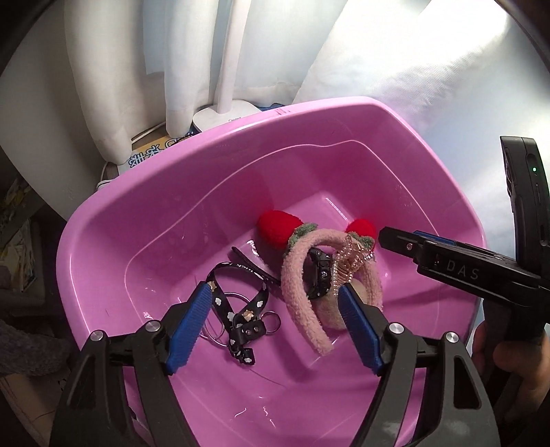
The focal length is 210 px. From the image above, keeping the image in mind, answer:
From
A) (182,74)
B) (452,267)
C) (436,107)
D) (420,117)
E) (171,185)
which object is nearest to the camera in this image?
(452,267)

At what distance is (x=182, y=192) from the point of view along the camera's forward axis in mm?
135

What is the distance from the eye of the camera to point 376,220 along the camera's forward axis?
0.307m

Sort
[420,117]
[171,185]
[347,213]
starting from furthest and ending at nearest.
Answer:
[347,213], [420,117], [171,185]

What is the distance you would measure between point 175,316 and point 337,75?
0.396m

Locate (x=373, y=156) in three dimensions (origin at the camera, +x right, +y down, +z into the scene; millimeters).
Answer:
(135, -102, 256)

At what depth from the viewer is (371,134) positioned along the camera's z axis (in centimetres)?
23.6

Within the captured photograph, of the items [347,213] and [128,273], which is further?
[347,213]

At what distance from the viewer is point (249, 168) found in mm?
172

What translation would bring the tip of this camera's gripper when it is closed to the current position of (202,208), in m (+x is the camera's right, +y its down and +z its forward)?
(-0.061, -0.054, 0.038)

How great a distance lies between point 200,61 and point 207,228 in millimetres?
258

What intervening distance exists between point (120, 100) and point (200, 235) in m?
0.293

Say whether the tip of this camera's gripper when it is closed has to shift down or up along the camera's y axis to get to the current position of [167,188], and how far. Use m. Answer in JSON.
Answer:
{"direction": "up", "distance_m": 0.062}

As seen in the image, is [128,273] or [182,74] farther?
[182,74]

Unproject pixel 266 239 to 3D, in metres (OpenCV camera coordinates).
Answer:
(-0.011, 0.011, 0.270)

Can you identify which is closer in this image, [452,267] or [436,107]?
[452,267]

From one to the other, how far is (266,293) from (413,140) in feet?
0.890

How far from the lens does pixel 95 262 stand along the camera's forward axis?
9.1 centimetres

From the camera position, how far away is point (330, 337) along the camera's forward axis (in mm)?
263

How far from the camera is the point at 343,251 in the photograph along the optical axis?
10.41 inches

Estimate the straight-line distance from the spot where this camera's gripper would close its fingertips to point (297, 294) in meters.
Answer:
0.087

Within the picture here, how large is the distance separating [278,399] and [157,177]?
11.21 inches

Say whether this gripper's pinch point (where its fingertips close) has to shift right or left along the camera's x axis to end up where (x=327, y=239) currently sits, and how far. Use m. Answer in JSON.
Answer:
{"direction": "right", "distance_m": 0.064}

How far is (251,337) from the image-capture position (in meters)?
0.231

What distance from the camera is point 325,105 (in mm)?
168

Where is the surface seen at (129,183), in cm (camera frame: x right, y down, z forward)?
(-8.2, -2.7, 9.6)

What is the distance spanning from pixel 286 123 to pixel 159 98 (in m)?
0.313
